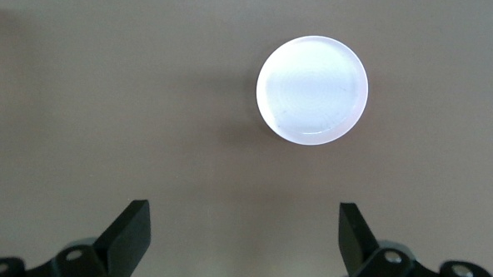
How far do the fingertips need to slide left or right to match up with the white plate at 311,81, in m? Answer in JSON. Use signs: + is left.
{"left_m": -0.087}
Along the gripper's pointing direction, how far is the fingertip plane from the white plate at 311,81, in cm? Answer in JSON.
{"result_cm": 38.6}
